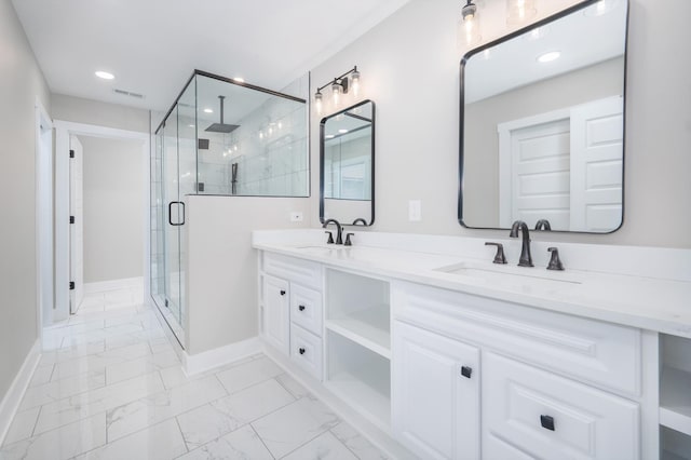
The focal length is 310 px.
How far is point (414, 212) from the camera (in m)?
1.874
